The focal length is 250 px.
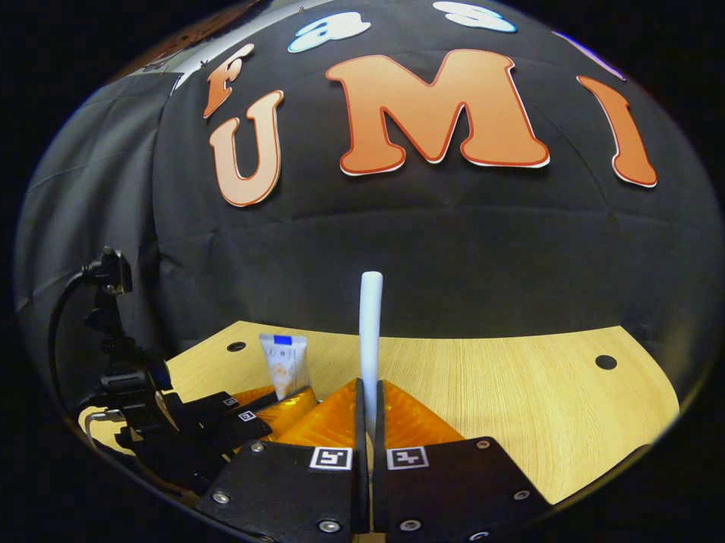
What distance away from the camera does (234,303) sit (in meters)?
0.689

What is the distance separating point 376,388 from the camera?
12.8cm

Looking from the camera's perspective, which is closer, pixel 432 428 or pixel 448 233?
pixel 432 428

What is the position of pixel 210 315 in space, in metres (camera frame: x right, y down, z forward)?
(-0.562, 0.180, 0.756)

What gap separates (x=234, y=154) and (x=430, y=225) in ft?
1.682

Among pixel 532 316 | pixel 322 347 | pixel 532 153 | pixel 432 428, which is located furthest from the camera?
pixel 322 347

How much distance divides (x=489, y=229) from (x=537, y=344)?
271mm

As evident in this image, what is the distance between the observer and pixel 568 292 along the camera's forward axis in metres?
0.332

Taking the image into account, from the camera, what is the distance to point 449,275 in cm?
41.7

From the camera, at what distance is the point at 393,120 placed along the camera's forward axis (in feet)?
1.100

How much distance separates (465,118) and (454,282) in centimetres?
32.9

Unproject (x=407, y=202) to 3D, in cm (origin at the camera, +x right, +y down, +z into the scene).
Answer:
(7.6, -13.3, 39.2)

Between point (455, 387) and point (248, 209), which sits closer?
point (455, 387)

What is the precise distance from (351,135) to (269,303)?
1.663 ft

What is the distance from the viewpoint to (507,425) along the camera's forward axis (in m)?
0.199

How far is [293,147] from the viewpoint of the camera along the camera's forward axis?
16.64 inches

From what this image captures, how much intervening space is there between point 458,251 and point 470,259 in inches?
1.12

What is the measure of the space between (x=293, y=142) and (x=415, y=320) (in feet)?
1.600

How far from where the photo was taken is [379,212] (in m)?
0.418

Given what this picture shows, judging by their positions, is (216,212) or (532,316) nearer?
(532,316)

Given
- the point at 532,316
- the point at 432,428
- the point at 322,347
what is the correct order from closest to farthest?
the point at 432,428 → the point at 532,316 → the point at 322,347

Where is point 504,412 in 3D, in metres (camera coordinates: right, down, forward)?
(0.186, 0.207, 0.225)

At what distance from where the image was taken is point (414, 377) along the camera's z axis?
1.152 feet
